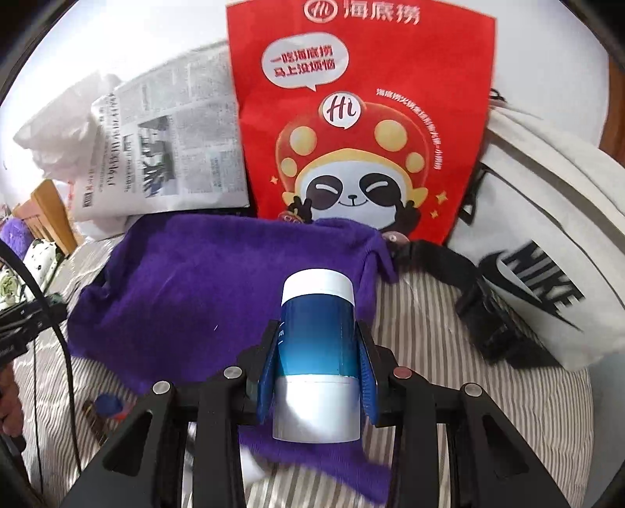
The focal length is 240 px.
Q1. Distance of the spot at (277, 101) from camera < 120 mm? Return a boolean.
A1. False

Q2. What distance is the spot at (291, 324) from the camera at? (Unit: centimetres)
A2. 9.9 cm

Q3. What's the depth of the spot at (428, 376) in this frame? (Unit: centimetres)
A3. 17.4 cm

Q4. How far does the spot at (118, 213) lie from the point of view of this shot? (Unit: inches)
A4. 9.2 in

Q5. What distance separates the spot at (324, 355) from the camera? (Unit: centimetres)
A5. 8.8 cm

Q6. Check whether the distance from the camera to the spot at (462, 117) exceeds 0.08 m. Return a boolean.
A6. True

